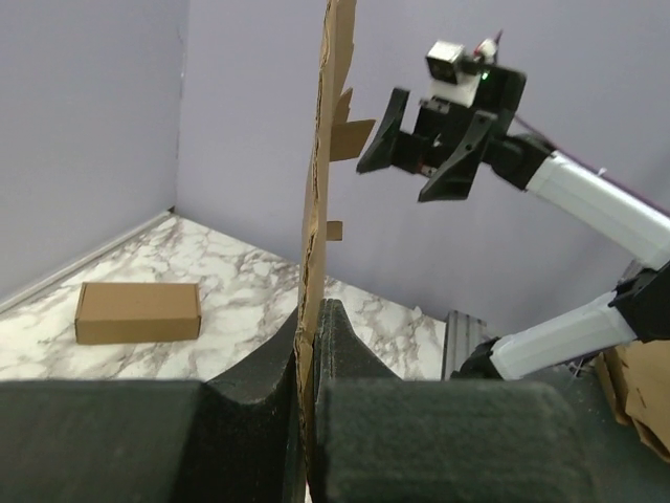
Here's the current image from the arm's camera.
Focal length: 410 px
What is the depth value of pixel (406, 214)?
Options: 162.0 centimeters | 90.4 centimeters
90.4 centimeters

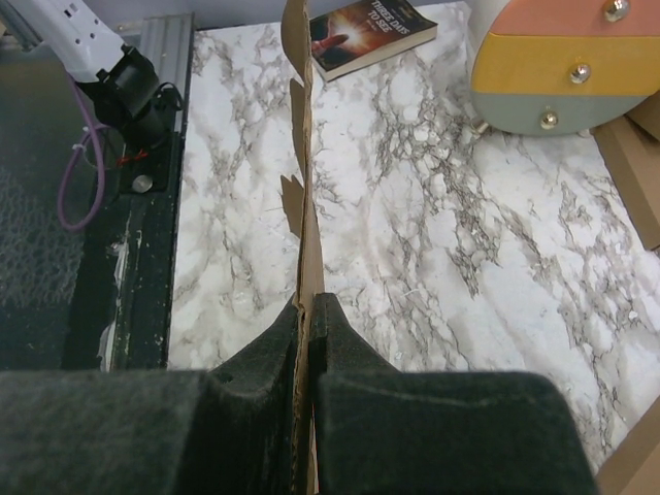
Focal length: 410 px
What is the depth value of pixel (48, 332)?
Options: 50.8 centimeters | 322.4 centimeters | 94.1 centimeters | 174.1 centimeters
50.8 centimeters

